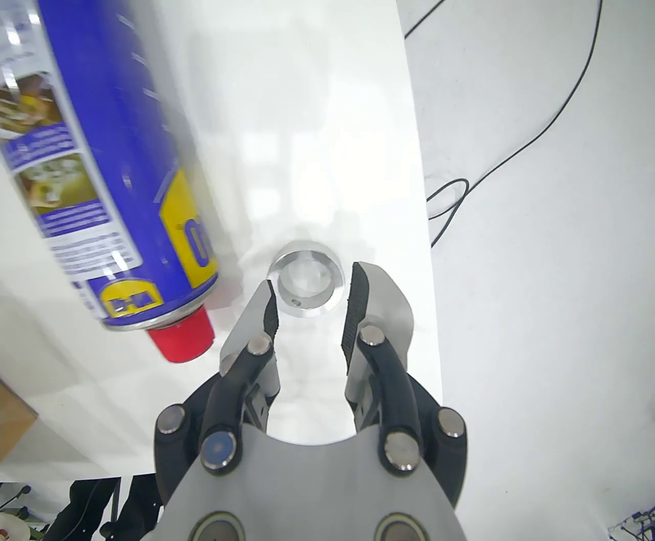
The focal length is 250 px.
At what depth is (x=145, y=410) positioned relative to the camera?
238 mm

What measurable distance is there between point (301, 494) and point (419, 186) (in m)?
0.15

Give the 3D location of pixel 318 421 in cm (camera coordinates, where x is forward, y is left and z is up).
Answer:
(24.6, 0.0, -14.5)

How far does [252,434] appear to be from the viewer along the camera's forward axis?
6.2 cm

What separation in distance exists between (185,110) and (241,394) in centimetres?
14.2

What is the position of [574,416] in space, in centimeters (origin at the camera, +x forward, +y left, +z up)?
(119.8, -137.7, -74.3)

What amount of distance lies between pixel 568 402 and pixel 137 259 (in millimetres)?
1828

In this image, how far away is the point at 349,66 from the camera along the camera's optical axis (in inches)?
4.70

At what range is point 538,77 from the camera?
1.860ft

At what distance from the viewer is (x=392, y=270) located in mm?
172

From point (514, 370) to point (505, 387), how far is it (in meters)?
0.10

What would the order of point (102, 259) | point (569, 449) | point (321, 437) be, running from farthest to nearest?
point (569, 449) → point (321, 437) → point (102, 259)

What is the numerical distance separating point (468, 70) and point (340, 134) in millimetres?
713

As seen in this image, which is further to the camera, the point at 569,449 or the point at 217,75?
the point at 569,449

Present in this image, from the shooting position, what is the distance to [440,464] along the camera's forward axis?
6.1 centimetres

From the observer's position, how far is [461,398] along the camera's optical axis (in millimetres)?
1081

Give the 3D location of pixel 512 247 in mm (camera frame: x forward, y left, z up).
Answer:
(782, -645, 91)

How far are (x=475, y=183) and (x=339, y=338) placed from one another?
2.395 ft

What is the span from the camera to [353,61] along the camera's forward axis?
0.388 ft

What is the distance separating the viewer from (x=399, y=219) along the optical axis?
15.7 centimetres

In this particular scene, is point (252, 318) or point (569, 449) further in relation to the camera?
point (569, 449)

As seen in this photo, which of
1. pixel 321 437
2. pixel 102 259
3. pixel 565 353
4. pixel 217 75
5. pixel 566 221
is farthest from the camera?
pixel 565 353

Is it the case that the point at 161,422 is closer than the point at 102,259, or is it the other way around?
the point at 161,422
